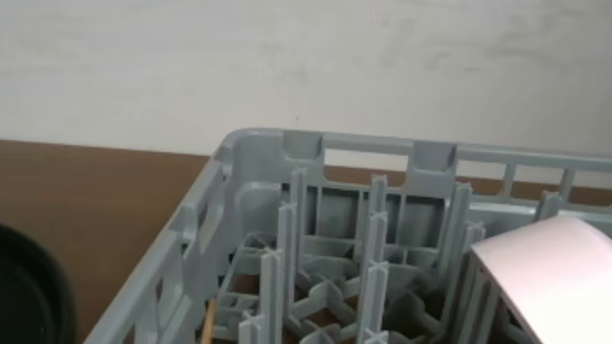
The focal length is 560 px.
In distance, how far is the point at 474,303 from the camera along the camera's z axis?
0.966 ft

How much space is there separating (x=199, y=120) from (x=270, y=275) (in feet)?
1.254

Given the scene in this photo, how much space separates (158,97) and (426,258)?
0.356 meters

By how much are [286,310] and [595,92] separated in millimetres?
412

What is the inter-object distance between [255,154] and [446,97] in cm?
26.0

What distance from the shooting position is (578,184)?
0.481 m

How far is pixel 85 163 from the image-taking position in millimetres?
615

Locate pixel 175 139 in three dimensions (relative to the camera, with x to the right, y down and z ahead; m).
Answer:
(-0.153, -0.038, 0.649)

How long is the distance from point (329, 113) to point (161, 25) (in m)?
0.202

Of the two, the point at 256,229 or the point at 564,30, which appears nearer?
the point at 256,229

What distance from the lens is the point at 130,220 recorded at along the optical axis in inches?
19.93

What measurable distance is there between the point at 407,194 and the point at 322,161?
69 millimetres

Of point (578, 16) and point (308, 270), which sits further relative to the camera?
point (578, 16)

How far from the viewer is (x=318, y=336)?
0.342 meters

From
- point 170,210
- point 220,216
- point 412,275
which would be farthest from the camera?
point 170,210

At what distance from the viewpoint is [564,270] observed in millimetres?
241

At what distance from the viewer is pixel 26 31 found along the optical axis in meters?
0.615

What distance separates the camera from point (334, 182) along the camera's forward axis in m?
0.442

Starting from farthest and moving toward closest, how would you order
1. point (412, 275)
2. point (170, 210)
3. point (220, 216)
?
point (170, 210) > point (412, 275) > point (220, 216)

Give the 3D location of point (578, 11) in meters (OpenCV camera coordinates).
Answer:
(0.253, -0.149, 0.567)

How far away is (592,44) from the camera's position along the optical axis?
1.893ft

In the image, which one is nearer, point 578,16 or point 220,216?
point 220,216

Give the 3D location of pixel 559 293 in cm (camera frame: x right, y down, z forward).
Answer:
(10.2, 5.0, 23.4)
